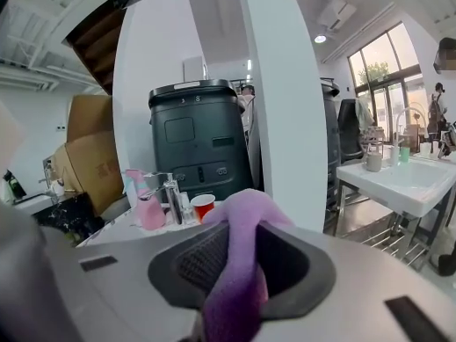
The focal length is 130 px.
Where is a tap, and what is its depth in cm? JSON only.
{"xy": [170, 190], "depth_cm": 35.2}
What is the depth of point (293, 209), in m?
0.44
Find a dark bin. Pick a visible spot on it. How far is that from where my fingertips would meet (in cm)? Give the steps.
Where the fingertips would meet: pixel (233, 218), depth ≈ 10.7 cm
Dark bin: pixel (201, 138), depth ≈ 66.6 cm
Forward = object depth - fingertip depth = 66.6 - 10.7 = 55.9 cm
Right of the fingertips ≈ -20.0 cm
Down from the fingertips ≈ -14.5 cm
Straight-line distance = sqrt(forward^2 + right^2 + down^2) = sqrt(55.9^2 + (-20.0)^2 + (-14.5)^2) = 61.1 cm
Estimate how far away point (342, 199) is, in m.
0.61
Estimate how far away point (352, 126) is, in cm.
103.0
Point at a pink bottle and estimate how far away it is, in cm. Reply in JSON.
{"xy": [147, 207], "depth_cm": 33.4}
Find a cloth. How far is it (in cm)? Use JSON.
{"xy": [242, 226], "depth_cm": 9.9}
